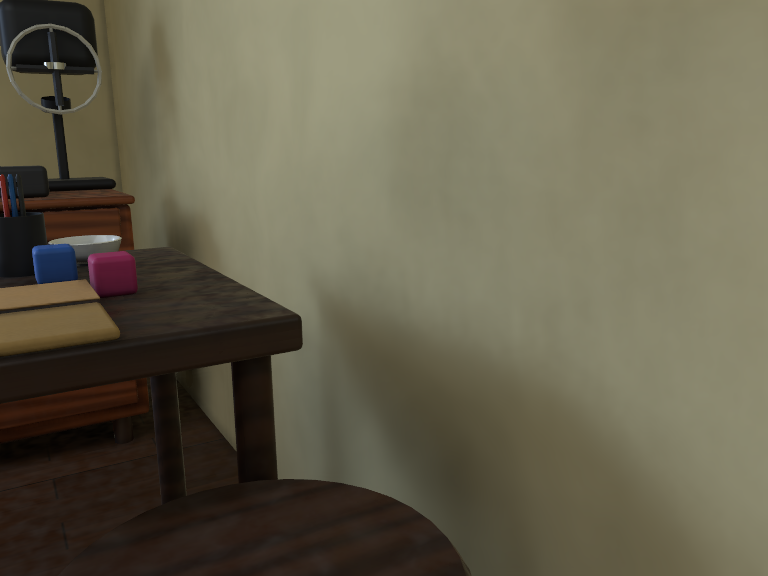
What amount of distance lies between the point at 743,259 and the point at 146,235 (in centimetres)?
265.1

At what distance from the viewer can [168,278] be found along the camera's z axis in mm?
993

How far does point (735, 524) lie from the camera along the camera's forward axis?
0.60 m

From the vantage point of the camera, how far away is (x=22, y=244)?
3.330 ft

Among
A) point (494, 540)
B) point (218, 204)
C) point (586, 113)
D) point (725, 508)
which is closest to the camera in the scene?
point (725, 508)

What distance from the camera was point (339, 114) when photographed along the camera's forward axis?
117.3cm

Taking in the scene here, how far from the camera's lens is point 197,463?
1951 millimetres

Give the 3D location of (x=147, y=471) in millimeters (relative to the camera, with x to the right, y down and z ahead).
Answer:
(-681, 529, 1907)

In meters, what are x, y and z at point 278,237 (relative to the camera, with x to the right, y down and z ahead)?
(-0.239, -0.115, 1.501)

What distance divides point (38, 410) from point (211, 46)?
1140 mm

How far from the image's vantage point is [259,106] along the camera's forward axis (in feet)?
4.94

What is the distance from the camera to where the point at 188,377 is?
2474 mm

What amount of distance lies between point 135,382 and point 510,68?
1644 mm

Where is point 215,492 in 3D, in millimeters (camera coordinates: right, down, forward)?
(-193, 234, 759)

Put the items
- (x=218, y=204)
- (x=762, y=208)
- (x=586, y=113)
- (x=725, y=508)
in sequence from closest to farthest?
(x=762, y=208)
(x=725, y=508)
(x=586, y=113)
(x=218, y=204)

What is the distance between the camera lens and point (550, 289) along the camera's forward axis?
770 mm

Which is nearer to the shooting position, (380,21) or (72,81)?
(380,21)

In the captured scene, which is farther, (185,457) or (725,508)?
(185,457)

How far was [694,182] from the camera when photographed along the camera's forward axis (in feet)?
1.95

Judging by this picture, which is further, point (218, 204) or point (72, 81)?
point (72, 81)

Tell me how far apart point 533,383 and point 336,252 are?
1.793ft

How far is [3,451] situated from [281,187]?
52.66 inches

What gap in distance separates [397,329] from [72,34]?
1.66m
